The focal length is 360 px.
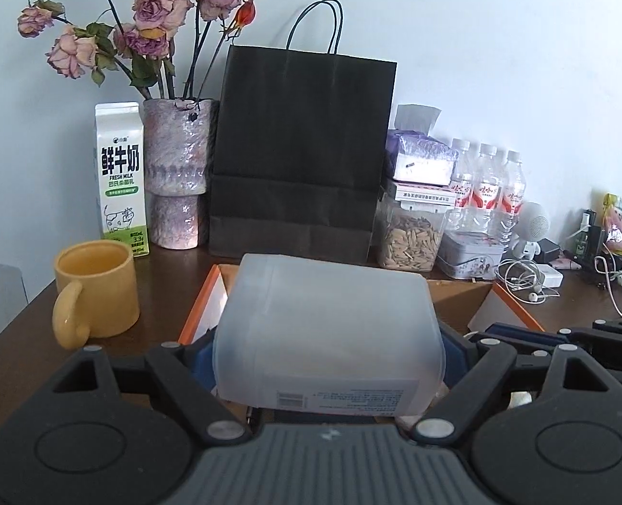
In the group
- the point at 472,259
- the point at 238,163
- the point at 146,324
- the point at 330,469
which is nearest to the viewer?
the point at 330,469

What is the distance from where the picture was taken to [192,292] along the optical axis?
0.453m

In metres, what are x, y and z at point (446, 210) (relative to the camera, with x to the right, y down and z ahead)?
(0.209, -0.065, 0.526)

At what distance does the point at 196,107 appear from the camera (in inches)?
18.46

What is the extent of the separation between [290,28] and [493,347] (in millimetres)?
603

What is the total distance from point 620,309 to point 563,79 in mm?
496

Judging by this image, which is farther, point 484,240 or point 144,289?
point 484,240

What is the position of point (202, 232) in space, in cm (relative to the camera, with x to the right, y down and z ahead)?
(-18.1, -3.3, 57.8)

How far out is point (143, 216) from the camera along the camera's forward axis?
0.501 metres

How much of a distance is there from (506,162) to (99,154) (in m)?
0.703

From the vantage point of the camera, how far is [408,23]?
527 millimetres

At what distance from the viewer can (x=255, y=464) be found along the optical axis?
5.2cm

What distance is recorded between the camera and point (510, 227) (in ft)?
2.089

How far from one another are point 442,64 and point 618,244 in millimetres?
648

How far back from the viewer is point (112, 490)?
4.1 centimetres

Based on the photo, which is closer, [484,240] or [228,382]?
[228,382]

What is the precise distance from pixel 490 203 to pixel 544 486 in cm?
66.0

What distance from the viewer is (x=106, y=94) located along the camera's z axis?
1.813 ft

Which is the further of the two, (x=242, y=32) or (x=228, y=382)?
(x=242, y=32)

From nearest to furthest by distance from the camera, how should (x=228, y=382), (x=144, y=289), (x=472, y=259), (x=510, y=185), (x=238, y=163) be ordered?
(x=228, y=382) < (x=144, y=289) < (x=238, y=163) < (x=472, y=259) < (x=510, y=185)

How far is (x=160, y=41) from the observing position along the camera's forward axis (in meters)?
0.365

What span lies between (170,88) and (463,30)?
0.526 meters

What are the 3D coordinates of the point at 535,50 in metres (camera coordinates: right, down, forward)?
(0.455, -0.411, 0.538)
